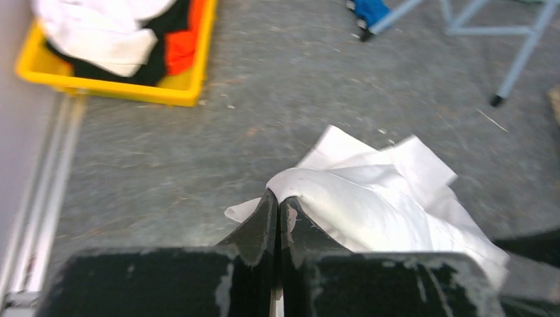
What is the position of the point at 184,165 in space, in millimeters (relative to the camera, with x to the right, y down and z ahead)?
(-149, 12, 451)

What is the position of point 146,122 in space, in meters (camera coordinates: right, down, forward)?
(-0.213, -0.058, 0.464)

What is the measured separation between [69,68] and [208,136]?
240 mm

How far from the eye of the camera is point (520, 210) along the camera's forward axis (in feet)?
1.636

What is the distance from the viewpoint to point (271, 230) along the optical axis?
0.304 feet

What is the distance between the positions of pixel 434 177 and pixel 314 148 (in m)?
0.215

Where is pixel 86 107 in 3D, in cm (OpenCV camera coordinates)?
(-30.7, -8.1, 45.9)

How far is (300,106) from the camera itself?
1.656 ft

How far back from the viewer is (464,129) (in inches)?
21.00

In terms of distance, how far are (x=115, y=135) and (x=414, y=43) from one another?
577 mm

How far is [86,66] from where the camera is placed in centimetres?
44.5

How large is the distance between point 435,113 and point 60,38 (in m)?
0.633

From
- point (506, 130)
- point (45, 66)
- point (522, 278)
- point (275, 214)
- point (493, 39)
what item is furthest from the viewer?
point (493, 39)

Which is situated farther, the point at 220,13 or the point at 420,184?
the point at 220,13

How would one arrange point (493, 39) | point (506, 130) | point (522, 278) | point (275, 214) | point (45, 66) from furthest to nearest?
point (493, 39) → point (506, 130) → point (522, 278) → point (45, 66) → point (275, 214)

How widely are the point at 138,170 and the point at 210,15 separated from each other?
272 mm

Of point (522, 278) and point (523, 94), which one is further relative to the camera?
point (523, 94)

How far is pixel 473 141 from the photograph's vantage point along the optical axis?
0.528 metres

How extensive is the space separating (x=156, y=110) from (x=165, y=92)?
68 mm

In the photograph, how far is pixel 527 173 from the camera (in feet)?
1.713

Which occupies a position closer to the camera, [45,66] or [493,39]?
[45,66]

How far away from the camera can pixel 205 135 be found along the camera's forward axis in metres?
0.469

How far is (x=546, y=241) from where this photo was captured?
0.352m
